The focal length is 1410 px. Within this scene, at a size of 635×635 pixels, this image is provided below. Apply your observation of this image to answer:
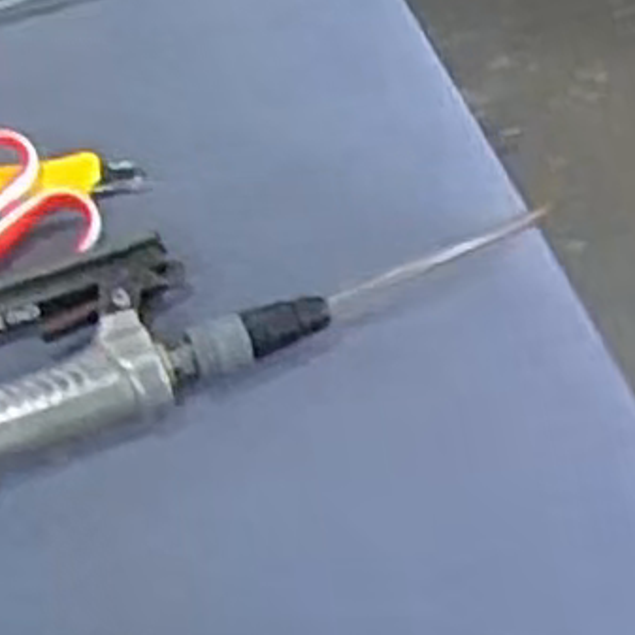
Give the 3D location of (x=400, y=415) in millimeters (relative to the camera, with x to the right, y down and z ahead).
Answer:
(39, 46, 686)

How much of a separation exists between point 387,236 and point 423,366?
0.423 ft

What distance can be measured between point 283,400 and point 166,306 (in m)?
0.082

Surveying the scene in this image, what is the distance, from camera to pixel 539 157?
1.853m

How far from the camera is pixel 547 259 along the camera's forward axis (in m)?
0.747

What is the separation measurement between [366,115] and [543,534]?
0.989 ft

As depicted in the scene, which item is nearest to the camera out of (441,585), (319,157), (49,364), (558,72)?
(441,585)

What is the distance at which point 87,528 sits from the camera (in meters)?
0.641

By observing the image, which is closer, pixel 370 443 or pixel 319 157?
pixel 370 443

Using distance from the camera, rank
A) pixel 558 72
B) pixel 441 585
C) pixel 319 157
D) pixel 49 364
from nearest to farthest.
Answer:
pixel 441 585, pixel 49 364, pixel 319 157, pixel 558 72

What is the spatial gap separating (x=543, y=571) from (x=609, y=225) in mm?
1188

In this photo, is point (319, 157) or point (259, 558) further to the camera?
point (319, 157)

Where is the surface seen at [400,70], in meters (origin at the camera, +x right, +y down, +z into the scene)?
(0.052, -0.153, 0.871)

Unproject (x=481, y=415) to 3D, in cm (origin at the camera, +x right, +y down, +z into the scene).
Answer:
(7.7, 4.6, 69.1)

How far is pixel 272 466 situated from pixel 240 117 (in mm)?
260

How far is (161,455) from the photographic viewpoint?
26.20 inches

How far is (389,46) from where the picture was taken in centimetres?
87.8

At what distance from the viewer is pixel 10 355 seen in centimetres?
69.9

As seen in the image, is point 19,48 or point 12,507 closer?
point 12,507

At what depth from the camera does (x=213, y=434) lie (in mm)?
670

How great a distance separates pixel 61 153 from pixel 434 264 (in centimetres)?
22.4

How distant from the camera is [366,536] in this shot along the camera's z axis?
2.108 ft

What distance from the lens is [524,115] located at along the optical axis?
75.13 inches
